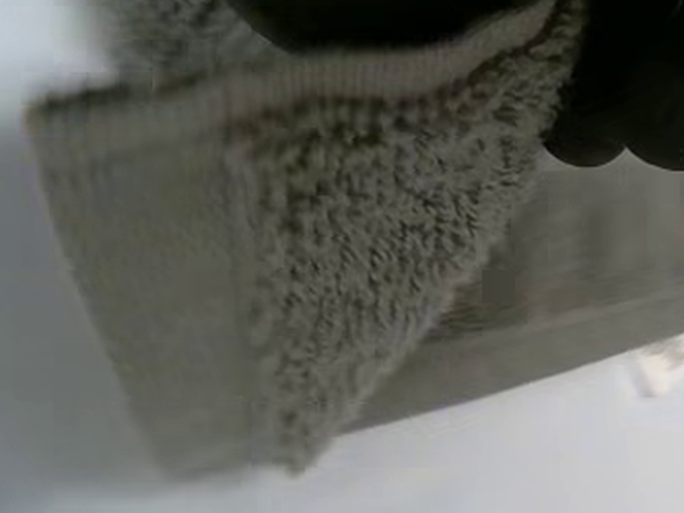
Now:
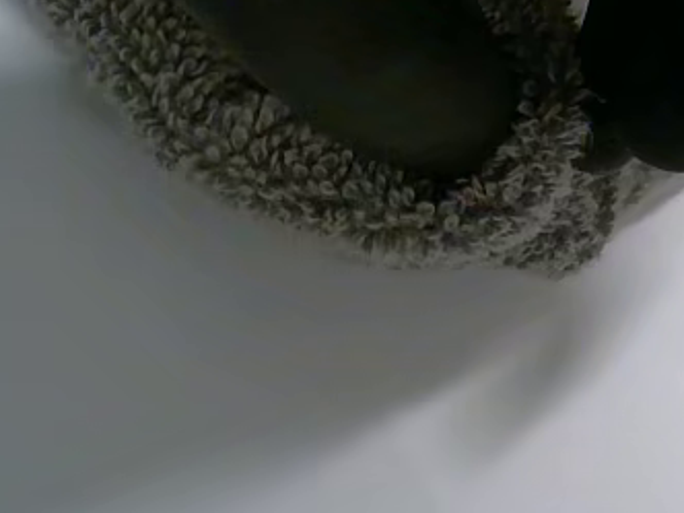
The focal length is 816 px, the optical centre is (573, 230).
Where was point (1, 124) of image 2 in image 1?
[135, 39]
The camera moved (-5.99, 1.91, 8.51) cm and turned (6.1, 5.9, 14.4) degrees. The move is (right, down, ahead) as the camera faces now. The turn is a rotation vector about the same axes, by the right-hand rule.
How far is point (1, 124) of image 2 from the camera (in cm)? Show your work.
Same point in image 1: (135, 39)
Lens distortion: too large to triangulate
Depth ≈ 11.2 cm
